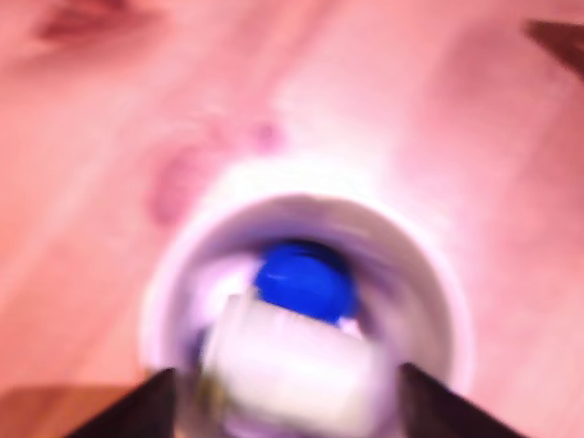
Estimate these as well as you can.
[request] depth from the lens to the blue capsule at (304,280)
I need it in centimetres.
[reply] roughly 20.7 centimetres
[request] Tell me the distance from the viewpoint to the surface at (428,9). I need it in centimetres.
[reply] roughly 25.2 centimetres
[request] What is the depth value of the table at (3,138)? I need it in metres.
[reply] roughly 0.224 metres
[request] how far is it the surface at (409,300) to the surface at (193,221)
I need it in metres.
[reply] roughly 0.090 metres
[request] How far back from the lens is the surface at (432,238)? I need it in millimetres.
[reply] roughly 235 millimetres
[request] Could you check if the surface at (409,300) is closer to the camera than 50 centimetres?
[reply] yes
